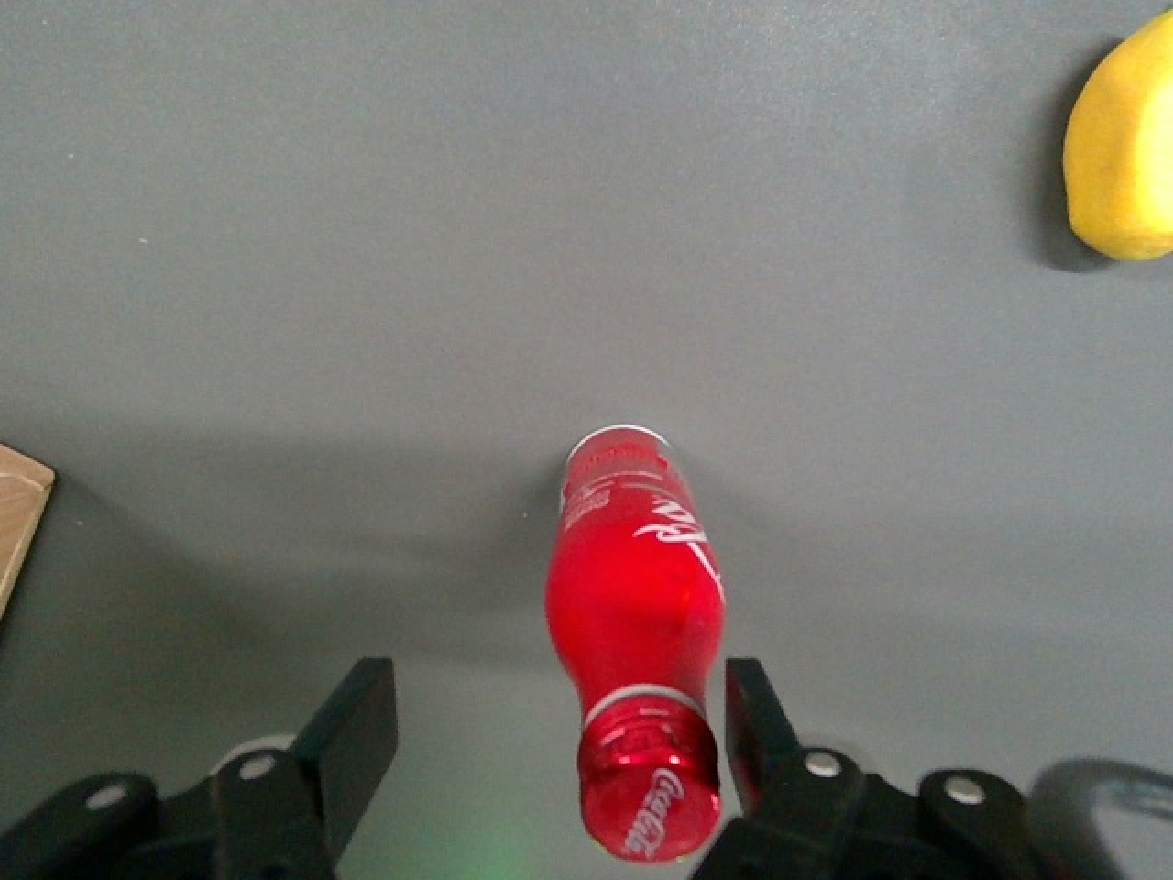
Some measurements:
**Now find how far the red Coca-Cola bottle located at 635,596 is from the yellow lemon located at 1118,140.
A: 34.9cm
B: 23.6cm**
B: 23.6cm

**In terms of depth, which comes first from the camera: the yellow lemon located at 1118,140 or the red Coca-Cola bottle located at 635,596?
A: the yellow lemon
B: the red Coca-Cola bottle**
B: the red Coca-Cola bottle

